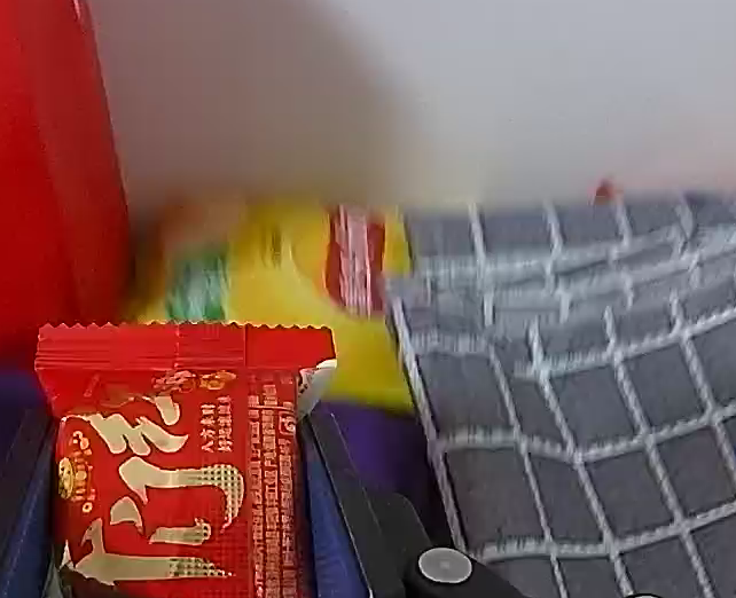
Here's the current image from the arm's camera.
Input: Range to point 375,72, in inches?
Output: It's about 12.9 in away.
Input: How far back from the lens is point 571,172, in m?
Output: Roughly 0.388 m.
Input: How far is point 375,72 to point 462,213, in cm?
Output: It's about 7.8 cm.
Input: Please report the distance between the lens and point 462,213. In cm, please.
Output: Around 33.3 cm.
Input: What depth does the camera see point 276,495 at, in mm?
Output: Roughly 100 mm from the viewpoint.
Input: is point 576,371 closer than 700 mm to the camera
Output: yes
